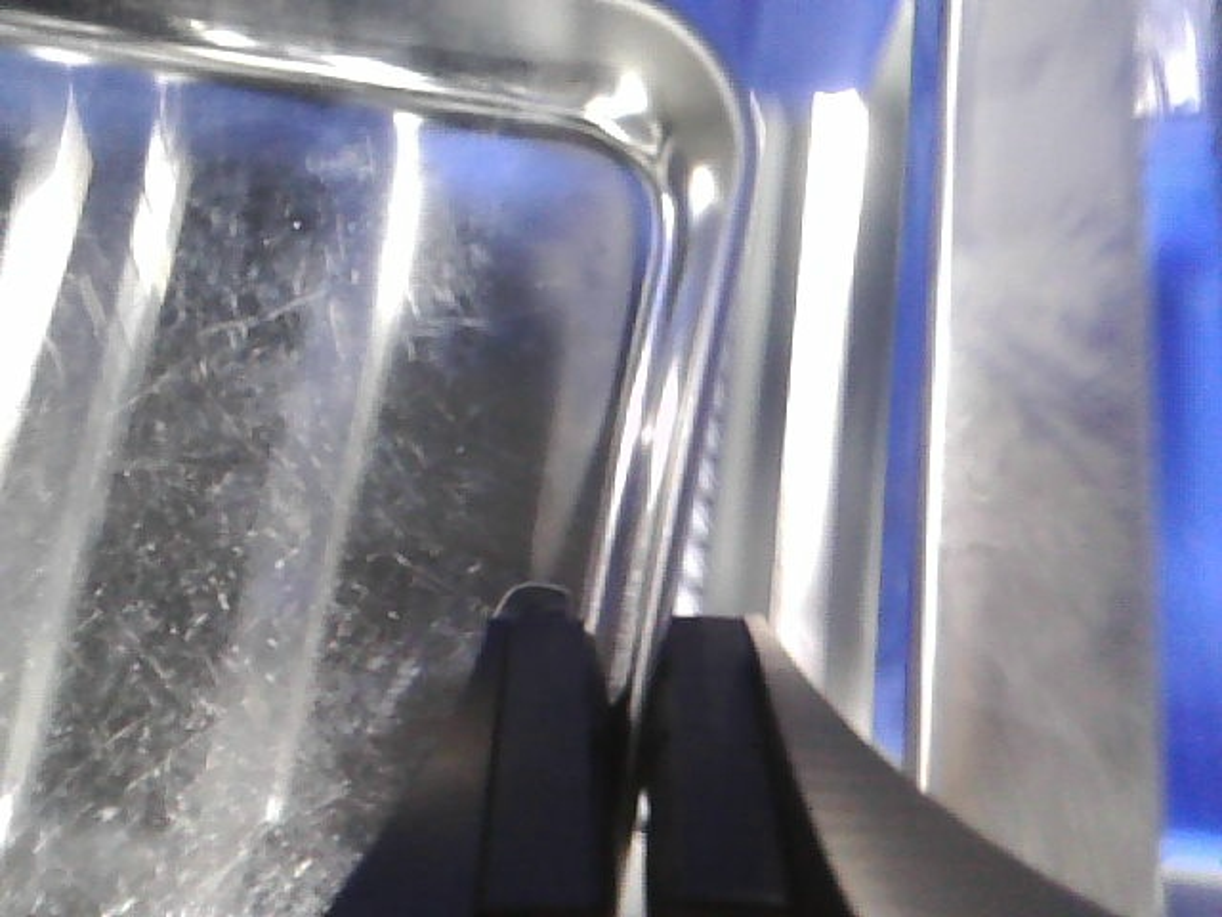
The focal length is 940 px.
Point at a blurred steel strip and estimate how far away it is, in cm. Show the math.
Pixel: (1043, 476)
Endpoints: (931, 461), (1150, 456)
Span in pixels = √((1150 − 931)² + (461 − 456)²) = 219 px
Physical span ≈ 3.6 cm
Depth = focal length × physical span ÷ span in pixels = 940 × 3.6 ÷ 219 = 15.5 cm
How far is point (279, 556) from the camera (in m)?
0.192
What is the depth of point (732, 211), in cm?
20.8
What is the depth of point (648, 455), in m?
0.195
